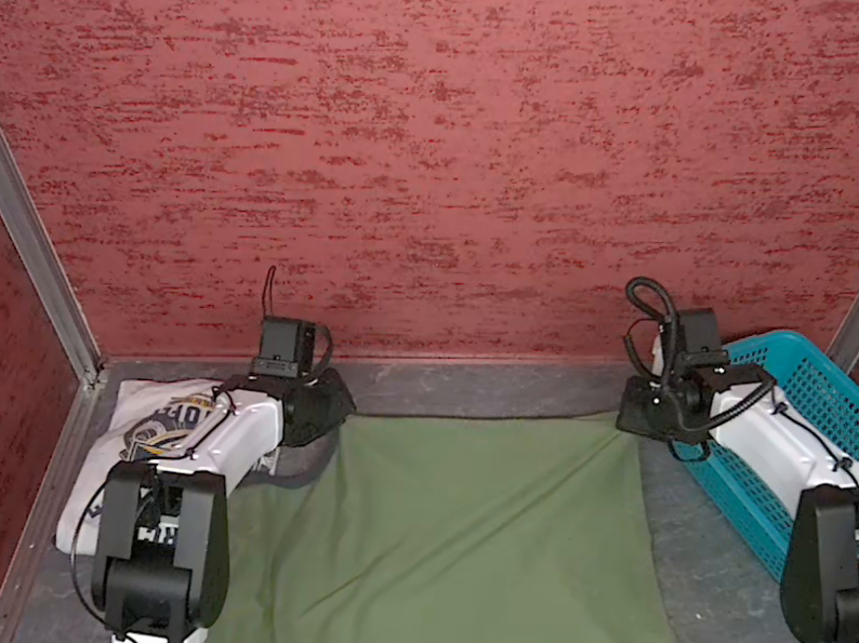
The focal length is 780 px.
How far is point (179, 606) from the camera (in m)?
0.611
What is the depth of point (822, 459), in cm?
63.3
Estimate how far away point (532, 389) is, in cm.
121.8
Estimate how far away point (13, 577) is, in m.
1.046
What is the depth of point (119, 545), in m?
0.617
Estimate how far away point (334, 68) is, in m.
0.906
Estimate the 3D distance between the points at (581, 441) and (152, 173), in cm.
66.3
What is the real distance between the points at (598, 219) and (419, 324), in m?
0.313
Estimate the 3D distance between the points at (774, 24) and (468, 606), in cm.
75.7
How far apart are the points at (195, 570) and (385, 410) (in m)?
0.606
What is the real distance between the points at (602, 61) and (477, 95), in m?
0.147
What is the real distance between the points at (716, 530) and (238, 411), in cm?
67.0
